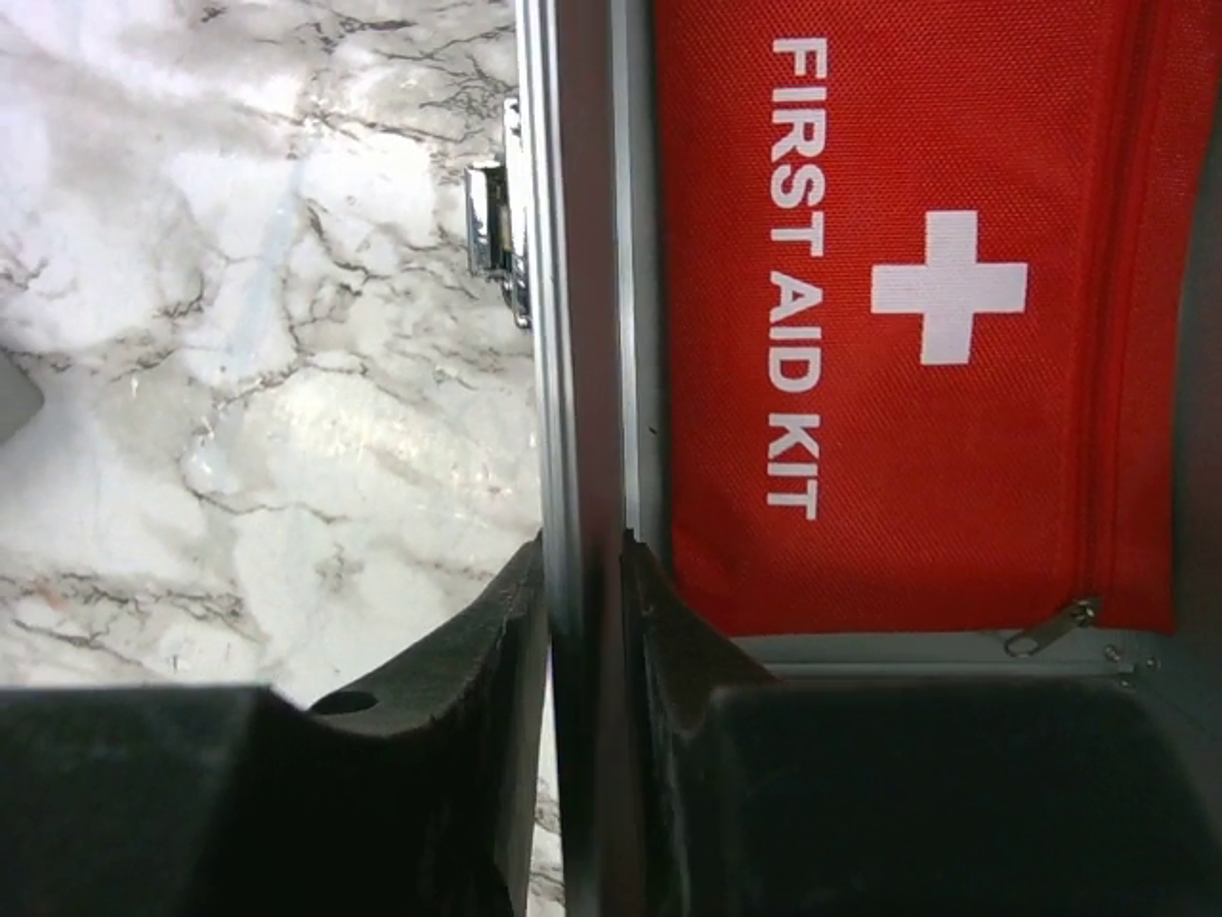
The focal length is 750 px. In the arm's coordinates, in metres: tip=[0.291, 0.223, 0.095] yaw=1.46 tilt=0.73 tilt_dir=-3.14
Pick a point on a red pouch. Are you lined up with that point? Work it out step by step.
Red pouch: at (927, 205)
Where the gripper would land if it went straight down: (585, 561)
Gap right in the image: about 0.076 m
Gap up in the image: about 0.074 m
Image right, in the arm's axes = (cos(yaw), sin(yaw)) = (cos(1.46), sin(1.46)) = (0.111, 0.994)
Image up, in the arm's axes = (-sin(yaw), cos(yaw)) = (-0.994, 0.111)
Move = gap right * image right + gap up * image up = 0.076 * (0.111, 0.994) + 0.074 * (-0.994, 0.111) = (-0.065, 0.084) m
New position = tip + move = (0.291, 0.223) + (-0.065, 0.084) = (0.226, 0.307) m
Distance to move = sqrt((-0.065)^2 + 0.084^2) = 0.106 m
Lined up (within 0.02 m)? 0.106 >= 0.02, so no
